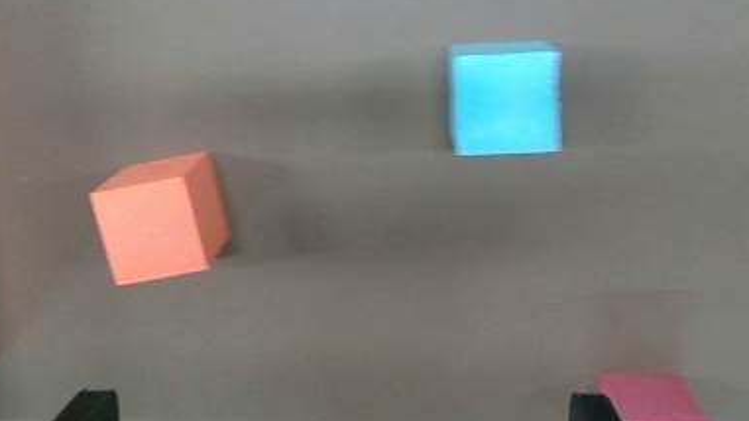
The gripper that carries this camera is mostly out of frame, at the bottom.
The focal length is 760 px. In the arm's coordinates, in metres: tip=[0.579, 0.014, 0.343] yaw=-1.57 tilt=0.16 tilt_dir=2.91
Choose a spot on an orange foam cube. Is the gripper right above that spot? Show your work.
Orange foam cube: at (160, 213)
Spot straight below the gripper: (398, 87)
Gap right in the picture ≈ -0.143 m
Gap up in the picture ≈ -0.063 m
Picture right, in the arm's axes = (cos(yaw), sin(yaw)) = (cos(-1.57), sin(-1.57)) = (0.001, -1.000)
Picture up, in the arm's axes = (-sin(yaw), cos(yaw)) = (1.000, 0.001)
Move = gap right * picture right + gap up * picture up = -0.143 * (0.001, -1.000) + (-0.063) * (1.000, 0.001) = (-0.063, 0.143) m
Target = tip + move = (0.579, 0.014) + (-0.063, 0.143) = (0.516, 0.157) m
Distance to move = sqrt((-0.063)^2 + 0.143^2) = 0.156 m
Lined up (within 0.02 m)? 0.156 >= 0.02, so no
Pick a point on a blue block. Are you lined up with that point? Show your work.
Blue block: at (504, 83)
Spot straight below the gripper: (398, 87)
Gap right in the picture ≈ 0.064 m
Gap up in the picture ≈ 0.013 m
Picture right, in the arm's axes = (cos(yaw), sin(yaw)) = (cos(-1.57), sin(-1.57)) = (0.001, -1.000)
Picture up, in the arm's axes = (-sin(yaw), cos(yaw)) = (1.000, 0.001)
Move = gap right * picture right + gap up * picture up = 0.064 * (0.001, -1.000) + 0.013 * (1.000, 0.001) = (0.013, -0.064) m
Target = tip + move = (0.579, 0.014) + (0.013, -0.064) = (0.592, -0.050) m
Distance to move = sqrt(0.013^2 + (-0.064)^2) = 0.065 m
Lined up (within 0.02 m)? 0.065 >= 0.02, so no
